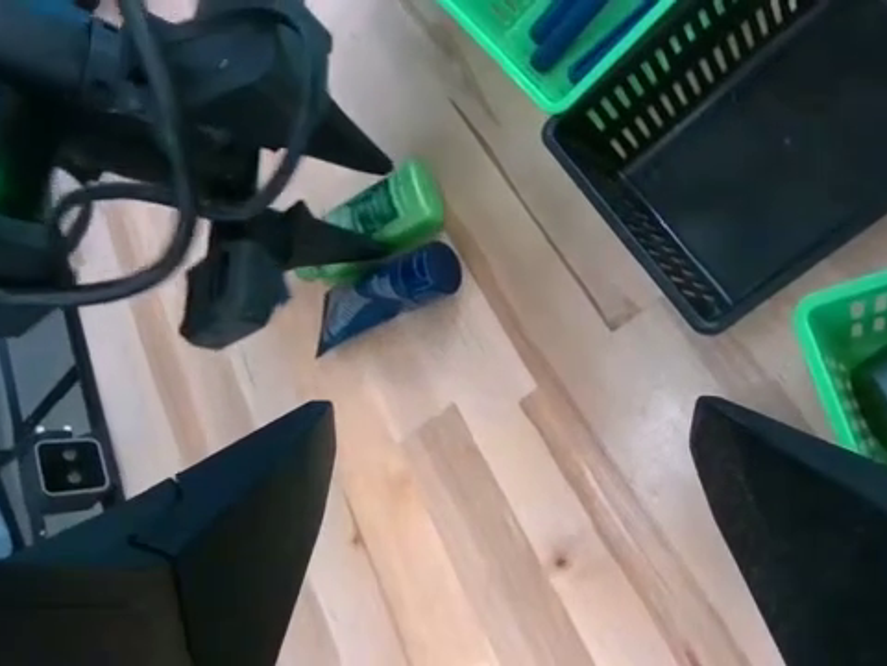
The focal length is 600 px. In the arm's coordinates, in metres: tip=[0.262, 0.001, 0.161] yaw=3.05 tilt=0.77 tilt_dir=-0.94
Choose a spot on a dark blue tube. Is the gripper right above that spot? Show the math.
Dark blue tube: at (413, 280)
Where the gripper would land: (714, 439)
Error right in the image ≈ -0.130 m
Error up in the image ≈ 0.079 m
Image right, in the arm's axes = (cos(yaw), sin(yaw)) = (cos(3.05), sin(3.05)) = (-0.996, 0.091)
Image up, in the arm's axes = (-sin(yaw), cos(yaw)) = (-0.091, -0.996)
Move = error right × image right + error up × image up = -0.130 × (-0.996, 0.091) + 0.079 × (-0.091, -0.996) = (0.122, -0.091) m
Goal = tip + move = (0.262, 0.001) + (0.122, -0.091) = (0.384, -0.090) m
Length of the move = √(0.122² + (-0.091)²) = 0.152 m
Lined up (within 0.02 m)? 0.152 ≥ 0.02, so no
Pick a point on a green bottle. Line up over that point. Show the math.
Green bottle: at (392, 213)
Where the gripper would land: (714, 439)
Error right in the image ≈ -0.146 m
Error up in the image ≈ 0.118 m
Image right, in the arm's axes = (cos(yaw), sin(yaw)) = (cos(3.05), sin(3.05)) = (-0.996, 0.091)
Image up, in the arm's axes = (-sin(yaw), cos(yaw)) = (-0.091, -0.996)
Move = error right × image right + error up × image up = -0.146 × (-0.996, 0.091) + 0.118 × (-0.091, -0.996) = (0.135, -0.131) m
Goal = tip + move = (0.262, 0.001) + (0.135, -0.131) = (0.397, -0.130) m
Length of the move = √(0.135² + (-0.131)²) = 0.188 m
Already lined up (within 0.02 m)? 0.188 ≥ 0.02, so no
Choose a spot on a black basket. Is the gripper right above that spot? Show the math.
Black basket: at (782, 111)
Where the gripper would land: (714, 439)
Error right in the image ≈ 0.039 m
Error up in the image ≈ 0.136 m
Image right, in the arm's axes = (cos(yaw), sin(yaw)) = (cos(3.05), sin(3.05)) = (-0.996, 0.091)
Image up, in the arm's axes = (-sin(yaw), cos(yaw)) = (-0.091, -0.996)
Move = error right × image right + error up × image up = 0.039 × (-0.996, 0.091) + 0.136 × (-0.091, -0.996) = (-0.051, -0.132) m
Goal = tip + move = (0.262, 0.001) + (-0.051, -0.132) = (0.211, -0.131) m
Length of the move = √((-0.051)² + (-0.132)²) = 0.142 m
Lined up (within 0.02 m)? 0.142 ≥ 0.02, so no
